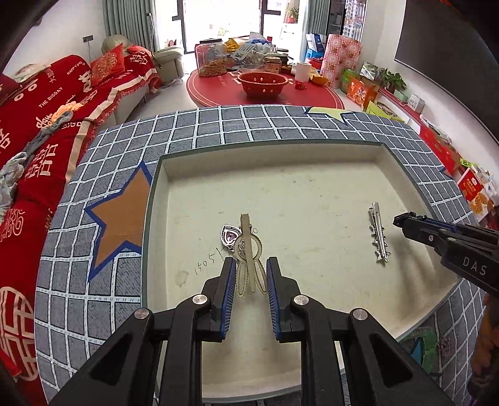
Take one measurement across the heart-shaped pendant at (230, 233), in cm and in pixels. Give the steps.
Actual span ≈ 1.9 cm
Edge pixels: (224, 246), (234, 226)
Span in pixels = √((234 - 224)² + (246 - 226)²) = 22 px
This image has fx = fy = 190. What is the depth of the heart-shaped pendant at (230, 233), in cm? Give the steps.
Distance from the camera = focal length · actual span / span in pixels = 190 · 1.9 / 22 = 16.4 cm
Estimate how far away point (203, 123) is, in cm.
28.0
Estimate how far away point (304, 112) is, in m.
0.31
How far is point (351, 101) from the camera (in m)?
1.74
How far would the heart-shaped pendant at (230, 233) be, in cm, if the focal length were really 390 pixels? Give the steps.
Distance from the camera = focal length · actual span / span in pixels = 390 · 1.9 / 22 = 33.7 cm
